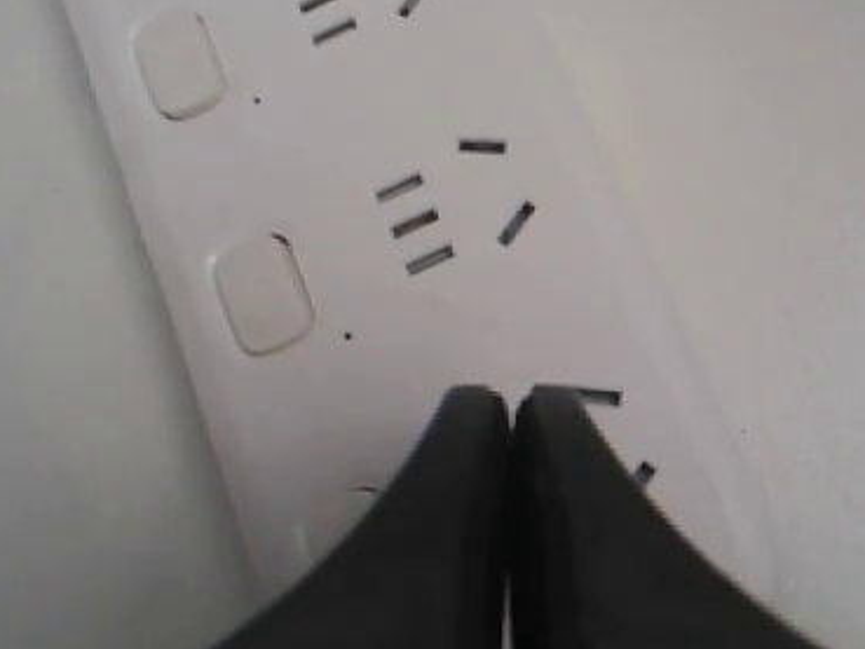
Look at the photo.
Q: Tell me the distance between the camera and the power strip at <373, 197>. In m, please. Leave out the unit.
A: 0.180
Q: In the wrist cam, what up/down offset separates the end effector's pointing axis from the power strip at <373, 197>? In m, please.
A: up 0.012
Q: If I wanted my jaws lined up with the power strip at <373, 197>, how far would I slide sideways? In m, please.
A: left 0.020
